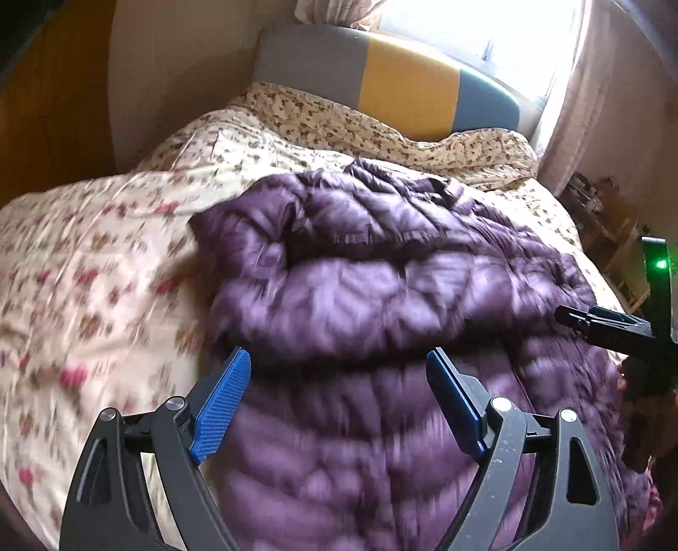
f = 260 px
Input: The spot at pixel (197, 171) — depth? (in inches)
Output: 11.0 in.
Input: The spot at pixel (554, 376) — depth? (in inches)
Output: 6.3 in.
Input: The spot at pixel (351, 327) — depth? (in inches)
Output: 5.5 in.
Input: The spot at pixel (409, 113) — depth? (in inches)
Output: 29.9 in.
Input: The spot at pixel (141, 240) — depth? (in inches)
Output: 8.0 in.
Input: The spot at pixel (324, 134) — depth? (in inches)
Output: 30.2 in.
